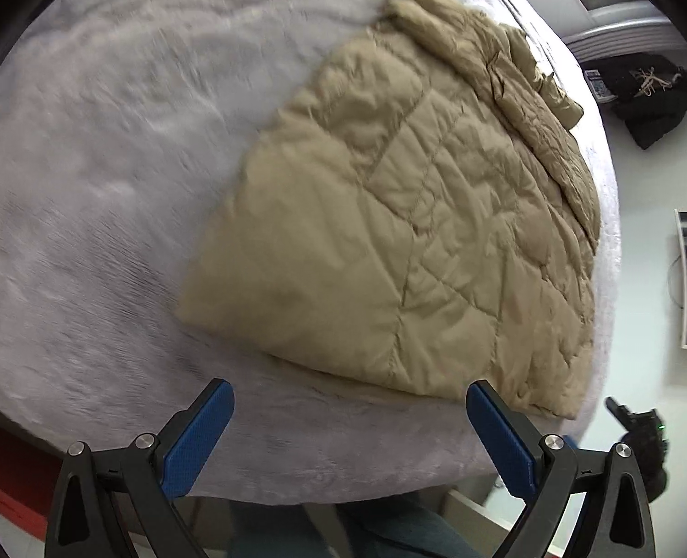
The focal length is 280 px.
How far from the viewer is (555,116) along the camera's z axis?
1.110ft

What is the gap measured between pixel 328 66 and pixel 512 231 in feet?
0.662

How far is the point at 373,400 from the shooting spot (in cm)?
17.7

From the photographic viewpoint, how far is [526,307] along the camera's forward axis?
8.48 inches

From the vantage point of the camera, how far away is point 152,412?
4.84 inches

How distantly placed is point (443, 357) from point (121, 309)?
0.644 ft

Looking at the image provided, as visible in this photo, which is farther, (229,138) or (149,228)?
(229,138)

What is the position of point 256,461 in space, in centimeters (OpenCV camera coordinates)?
(-5.5, 11.1, 14.4)

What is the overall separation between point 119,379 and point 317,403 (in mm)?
122

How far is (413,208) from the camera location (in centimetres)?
17.6

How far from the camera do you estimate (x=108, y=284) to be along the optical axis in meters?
0.120

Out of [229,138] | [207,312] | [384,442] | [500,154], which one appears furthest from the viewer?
[500,154]

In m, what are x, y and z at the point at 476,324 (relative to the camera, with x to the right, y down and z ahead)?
(0.094, 0.031, 0.186)

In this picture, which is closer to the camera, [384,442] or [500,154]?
[384,442]

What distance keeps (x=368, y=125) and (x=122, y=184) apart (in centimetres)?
16.1

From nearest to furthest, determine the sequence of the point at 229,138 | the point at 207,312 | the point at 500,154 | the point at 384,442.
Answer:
the point at 207,312 < the point at 229,138 < the point at 384,442 < the point at 500,154

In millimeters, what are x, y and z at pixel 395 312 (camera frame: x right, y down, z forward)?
(29, 19, 157)

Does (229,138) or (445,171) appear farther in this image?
(445,171)

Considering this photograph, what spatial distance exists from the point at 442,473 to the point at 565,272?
28.6 cm

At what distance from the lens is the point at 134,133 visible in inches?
5.10

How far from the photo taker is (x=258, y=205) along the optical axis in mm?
130

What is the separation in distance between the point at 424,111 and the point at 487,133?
81 millimetres

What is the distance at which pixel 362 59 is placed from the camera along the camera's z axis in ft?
0.554
